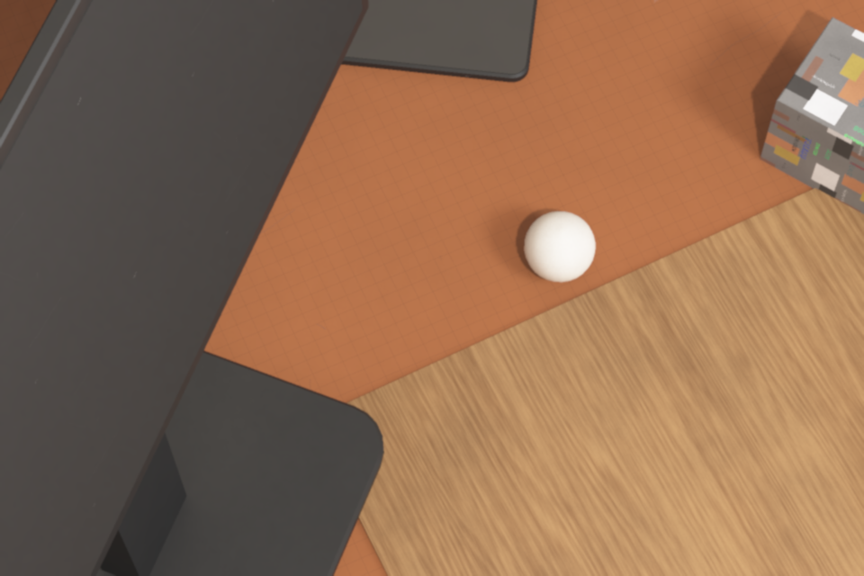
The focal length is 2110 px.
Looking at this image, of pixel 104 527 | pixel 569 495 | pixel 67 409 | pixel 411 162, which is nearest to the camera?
pixel 67 409

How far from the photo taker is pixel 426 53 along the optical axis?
1.27 m

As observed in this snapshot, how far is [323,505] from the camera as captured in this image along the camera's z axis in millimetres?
1143

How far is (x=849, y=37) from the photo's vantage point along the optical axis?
1195 mm

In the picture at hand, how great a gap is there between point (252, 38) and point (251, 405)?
294 mm

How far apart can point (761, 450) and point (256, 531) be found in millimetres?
282

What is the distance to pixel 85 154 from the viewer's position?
779 mm

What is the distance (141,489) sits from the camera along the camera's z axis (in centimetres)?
105.2

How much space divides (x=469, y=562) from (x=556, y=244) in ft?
0.60

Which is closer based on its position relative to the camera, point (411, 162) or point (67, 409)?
point (67, 409)

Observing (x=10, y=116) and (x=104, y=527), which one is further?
(x=104, y=527)

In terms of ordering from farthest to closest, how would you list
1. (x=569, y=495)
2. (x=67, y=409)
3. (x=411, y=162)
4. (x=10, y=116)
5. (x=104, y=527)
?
(x=411, y=162) > (x=569, y=495) > (x=104, y=527) > (x=67, y=409) > (x=10, y=116)

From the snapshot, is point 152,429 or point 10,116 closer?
point 10,116

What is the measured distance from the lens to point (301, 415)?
1165 mm

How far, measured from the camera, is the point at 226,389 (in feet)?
3.84

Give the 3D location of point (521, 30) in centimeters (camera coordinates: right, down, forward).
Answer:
(5.4, -15.6, 127.3)

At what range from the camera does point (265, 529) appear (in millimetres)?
1137

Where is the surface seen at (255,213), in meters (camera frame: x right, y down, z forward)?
(-0.087, -0.037, 1.040)

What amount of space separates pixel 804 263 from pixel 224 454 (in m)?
0.35

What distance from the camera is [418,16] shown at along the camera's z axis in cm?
127.7

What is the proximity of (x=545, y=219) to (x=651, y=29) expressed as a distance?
0.17m

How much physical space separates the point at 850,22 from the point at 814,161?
120 millimetres

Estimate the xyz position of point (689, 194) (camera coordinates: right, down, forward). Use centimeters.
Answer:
(15.1, -5.5, 123.5)
